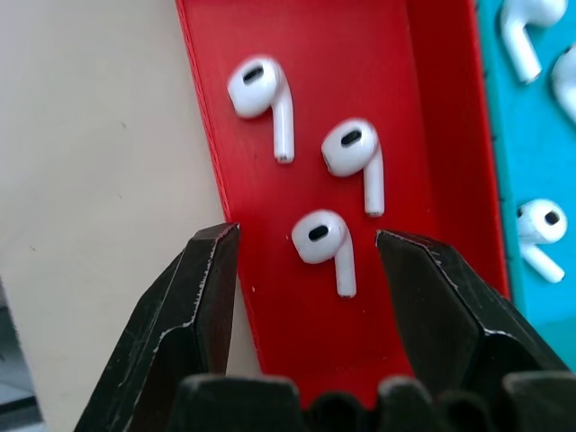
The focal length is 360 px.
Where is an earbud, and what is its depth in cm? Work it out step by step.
Position in the image: (320, 236)
Opposite edges: (311, 212), (344, 296)
Size in the image = √((344 - 311)² + (296 - 212)²) = 90 px
Actual size ≈ 2.9 cm
Distance from the camera = focal length · actual size / size in the image = 360 · 2.9 / 90 = 11.6 cm
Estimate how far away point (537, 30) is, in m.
0.115
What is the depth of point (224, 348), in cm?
7.9
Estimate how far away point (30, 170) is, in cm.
11.2
